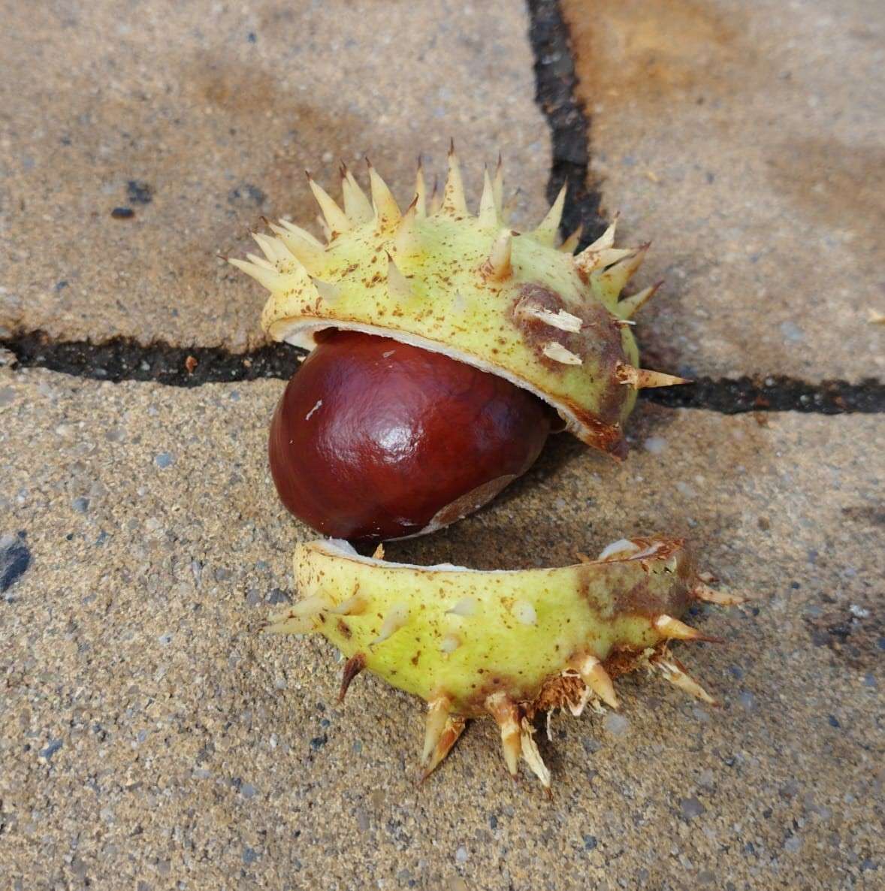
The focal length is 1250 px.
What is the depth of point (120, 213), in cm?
20.0
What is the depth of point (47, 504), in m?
0.171
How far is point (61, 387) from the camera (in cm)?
18.1
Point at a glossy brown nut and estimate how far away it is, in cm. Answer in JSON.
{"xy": [397, 439], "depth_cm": 14.9}
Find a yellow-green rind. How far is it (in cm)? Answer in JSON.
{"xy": [467, 297], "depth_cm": 14.6}
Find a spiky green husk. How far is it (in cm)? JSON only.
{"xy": [502, 630], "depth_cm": 13.9}
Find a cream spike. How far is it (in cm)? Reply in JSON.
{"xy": [506, 727], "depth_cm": 14.1}
